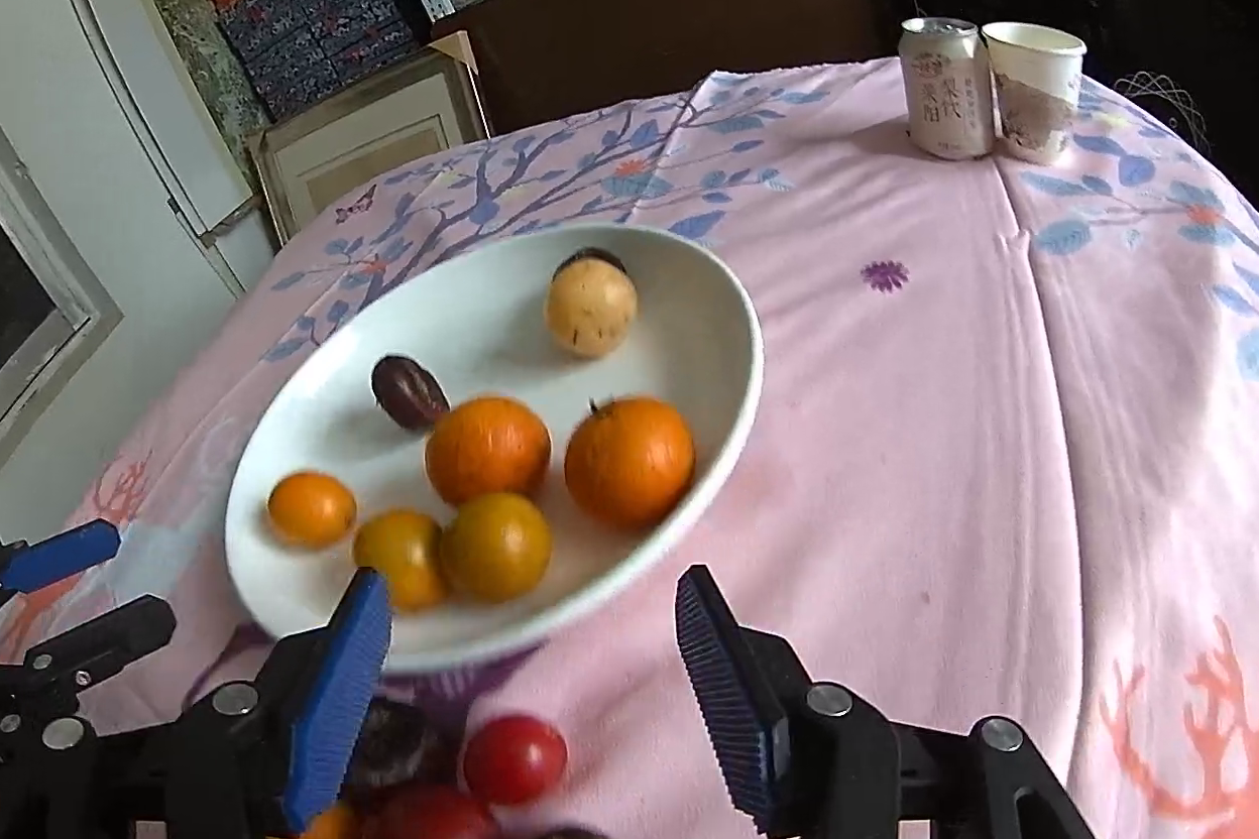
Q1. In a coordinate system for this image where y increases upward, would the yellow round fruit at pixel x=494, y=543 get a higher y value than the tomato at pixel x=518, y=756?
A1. yes

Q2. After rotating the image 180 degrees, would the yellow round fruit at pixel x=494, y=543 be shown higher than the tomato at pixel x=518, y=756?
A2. no

